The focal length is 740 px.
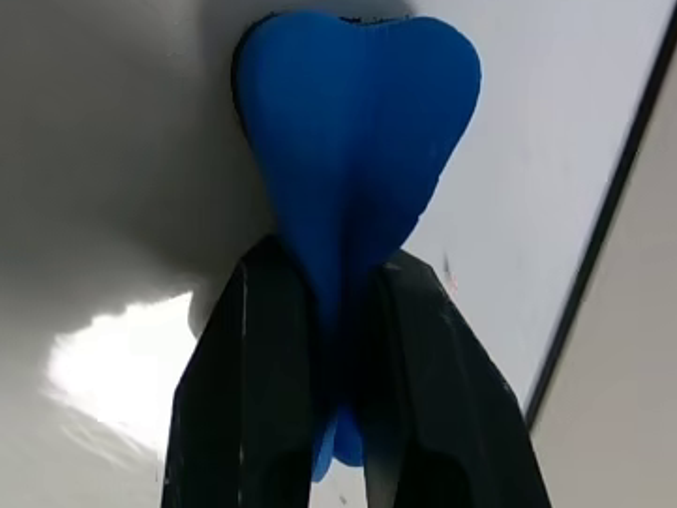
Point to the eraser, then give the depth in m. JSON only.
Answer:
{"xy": [355, 147], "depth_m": 0.106}

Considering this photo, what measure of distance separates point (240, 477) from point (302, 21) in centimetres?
6.4

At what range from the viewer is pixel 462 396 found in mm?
88

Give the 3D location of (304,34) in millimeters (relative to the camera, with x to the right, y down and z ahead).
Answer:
(-5, -31, 104)

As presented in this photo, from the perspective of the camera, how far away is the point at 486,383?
91 mm

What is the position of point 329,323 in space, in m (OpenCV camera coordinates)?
(-0.002, 0.010, 0.111)

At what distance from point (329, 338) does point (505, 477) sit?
38 mm

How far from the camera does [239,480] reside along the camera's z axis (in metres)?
0.08

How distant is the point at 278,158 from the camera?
105 millimetres

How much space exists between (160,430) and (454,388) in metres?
0.07

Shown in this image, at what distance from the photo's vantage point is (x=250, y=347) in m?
0.09

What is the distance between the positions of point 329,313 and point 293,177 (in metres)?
0.02

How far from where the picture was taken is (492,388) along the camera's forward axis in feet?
0.30

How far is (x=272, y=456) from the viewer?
7.9 cm

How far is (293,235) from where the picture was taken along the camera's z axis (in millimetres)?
107
